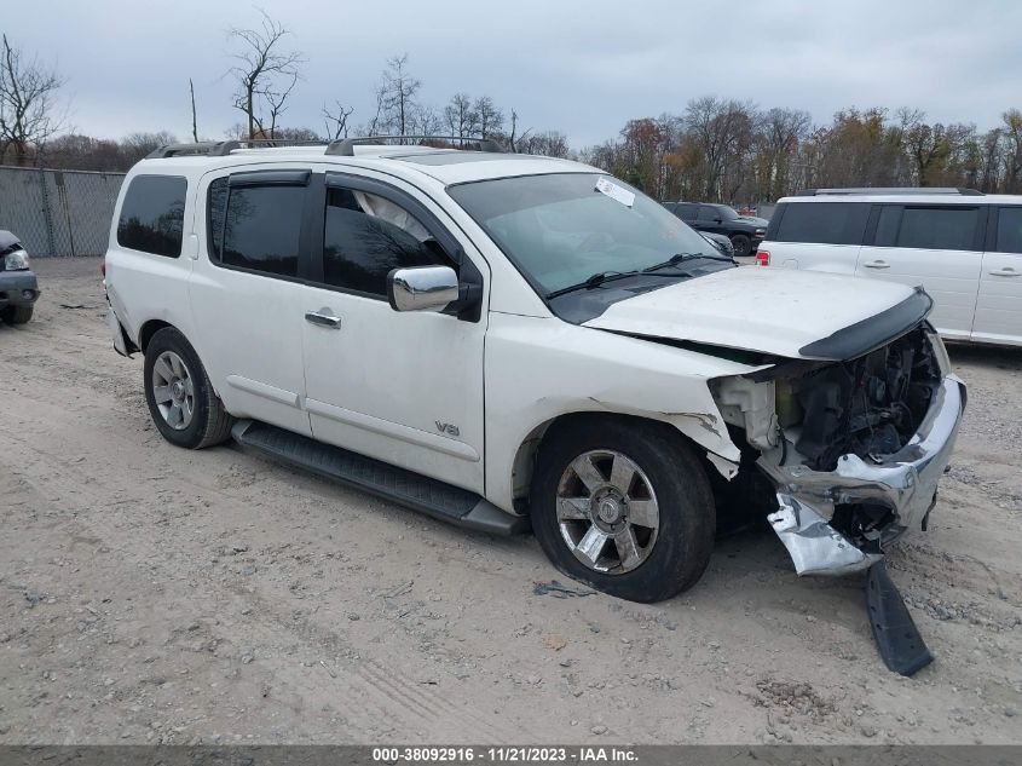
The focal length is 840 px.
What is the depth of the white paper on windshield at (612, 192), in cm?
476.2
